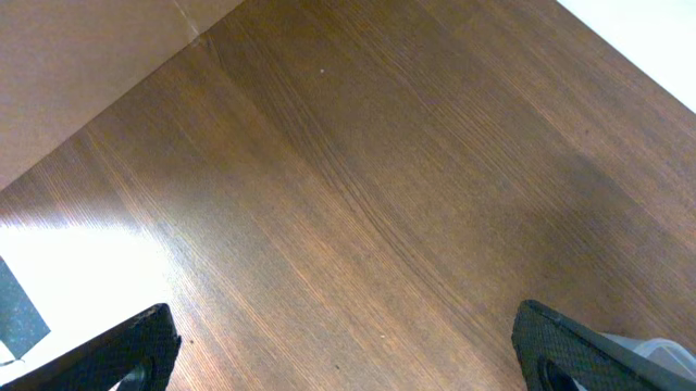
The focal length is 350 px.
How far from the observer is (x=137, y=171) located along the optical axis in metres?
0.477

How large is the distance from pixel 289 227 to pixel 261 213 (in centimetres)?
4.2

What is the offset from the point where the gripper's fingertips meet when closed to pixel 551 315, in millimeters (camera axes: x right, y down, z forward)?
(48, -6, -13)

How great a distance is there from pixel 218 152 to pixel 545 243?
0.440 metres

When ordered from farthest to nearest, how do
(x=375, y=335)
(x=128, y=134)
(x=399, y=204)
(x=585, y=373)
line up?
(x=128, y=134) → (x=399, y=204) → (x=375, y=335) → (x=585, y=373)

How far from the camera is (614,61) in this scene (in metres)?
0.484

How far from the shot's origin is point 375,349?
42.1 centimetres

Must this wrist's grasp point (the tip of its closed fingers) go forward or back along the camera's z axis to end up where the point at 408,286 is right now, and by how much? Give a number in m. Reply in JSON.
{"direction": "forward", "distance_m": 0.338}

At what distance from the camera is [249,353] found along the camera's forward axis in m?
0.425

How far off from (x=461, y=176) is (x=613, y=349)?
1.331 feet

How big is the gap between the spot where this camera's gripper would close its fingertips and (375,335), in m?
0.356

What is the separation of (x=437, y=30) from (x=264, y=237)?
376 millimetres

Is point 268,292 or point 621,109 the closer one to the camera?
point 268,292

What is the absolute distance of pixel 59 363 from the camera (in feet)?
0.202

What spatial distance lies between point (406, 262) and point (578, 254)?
213 mm

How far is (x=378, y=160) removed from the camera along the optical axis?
0.467 meters

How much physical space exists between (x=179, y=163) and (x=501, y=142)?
1.417 feet

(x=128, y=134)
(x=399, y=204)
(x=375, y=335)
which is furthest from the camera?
(x=128, y=134)

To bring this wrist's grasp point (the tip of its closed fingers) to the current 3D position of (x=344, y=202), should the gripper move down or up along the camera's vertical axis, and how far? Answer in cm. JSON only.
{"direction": "up", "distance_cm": 2.6}

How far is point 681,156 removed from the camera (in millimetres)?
455

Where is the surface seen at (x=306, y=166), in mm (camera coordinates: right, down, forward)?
(-57, -39, 469)

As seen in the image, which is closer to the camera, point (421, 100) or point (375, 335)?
point (375, 335)

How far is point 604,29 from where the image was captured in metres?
0.481

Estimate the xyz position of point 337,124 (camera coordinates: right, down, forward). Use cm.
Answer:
(-1.6, -9.8, 47.9)

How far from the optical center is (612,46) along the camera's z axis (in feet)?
1.597

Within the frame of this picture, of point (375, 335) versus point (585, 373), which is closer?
point (585, 373)

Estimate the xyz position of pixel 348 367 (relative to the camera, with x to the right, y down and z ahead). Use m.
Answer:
(-0.001, 0.204, 0.418)
